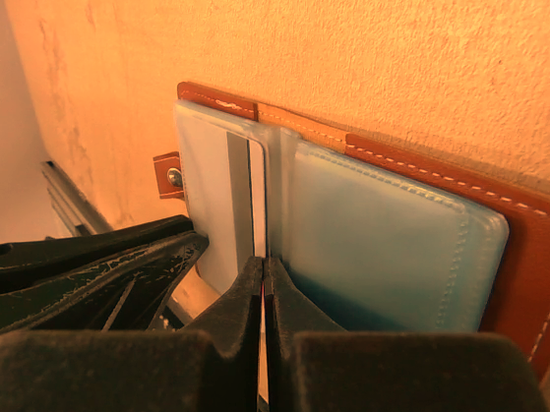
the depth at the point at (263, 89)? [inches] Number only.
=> 5.1
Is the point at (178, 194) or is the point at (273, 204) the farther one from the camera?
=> point at (178, 194)
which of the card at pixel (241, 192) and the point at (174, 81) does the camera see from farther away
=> point at (174, 81)
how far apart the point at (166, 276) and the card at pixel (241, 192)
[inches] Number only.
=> 2.3
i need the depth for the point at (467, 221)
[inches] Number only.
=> 3.1
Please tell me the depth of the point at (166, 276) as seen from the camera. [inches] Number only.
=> 6.8
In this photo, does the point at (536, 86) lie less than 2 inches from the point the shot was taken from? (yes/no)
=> No.
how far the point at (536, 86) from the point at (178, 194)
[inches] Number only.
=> 6.1
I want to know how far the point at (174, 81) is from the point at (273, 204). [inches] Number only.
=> 3.3
